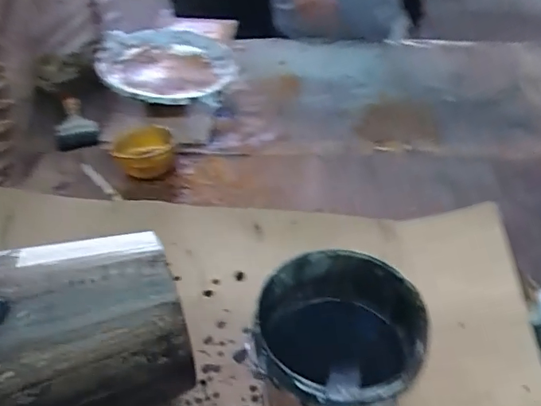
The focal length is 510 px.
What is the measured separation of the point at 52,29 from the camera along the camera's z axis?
1227mm

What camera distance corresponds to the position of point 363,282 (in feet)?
1.938

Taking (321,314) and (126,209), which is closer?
(321,314)

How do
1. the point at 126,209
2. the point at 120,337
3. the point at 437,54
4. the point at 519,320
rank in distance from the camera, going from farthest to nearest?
the point at 437,54, the point at 126,209, the point at 519,320, the point at 120,337

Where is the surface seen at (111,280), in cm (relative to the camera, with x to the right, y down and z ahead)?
(-15.3, 7.5, 49.3)

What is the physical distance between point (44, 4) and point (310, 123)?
67.5 cm

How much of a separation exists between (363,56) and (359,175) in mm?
444

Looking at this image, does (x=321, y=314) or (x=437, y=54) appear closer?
(x=321, y=314)

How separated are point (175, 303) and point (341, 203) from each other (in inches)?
23.15

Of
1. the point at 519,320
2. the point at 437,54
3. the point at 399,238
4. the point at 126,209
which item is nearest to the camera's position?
the point at 519,320

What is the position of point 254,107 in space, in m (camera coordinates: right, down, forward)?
(-0.036, -0.209, 1.124)

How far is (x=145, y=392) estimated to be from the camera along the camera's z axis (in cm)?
49.0

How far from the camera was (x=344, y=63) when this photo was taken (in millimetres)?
1285

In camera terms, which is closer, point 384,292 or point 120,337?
point 120,337

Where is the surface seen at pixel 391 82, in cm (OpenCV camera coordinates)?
(29.5, -29.3, 124.2)

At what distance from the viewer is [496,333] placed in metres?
0.643

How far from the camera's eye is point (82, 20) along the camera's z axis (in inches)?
50.83

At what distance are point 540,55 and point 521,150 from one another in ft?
1.290

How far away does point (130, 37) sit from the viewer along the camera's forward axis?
1.184 meters

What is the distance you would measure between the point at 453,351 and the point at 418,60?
2.771 feet

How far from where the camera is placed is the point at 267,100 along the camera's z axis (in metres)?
1.140

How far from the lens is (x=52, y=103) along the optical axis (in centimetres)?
109.3

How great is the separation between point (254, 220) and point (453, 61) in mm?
750
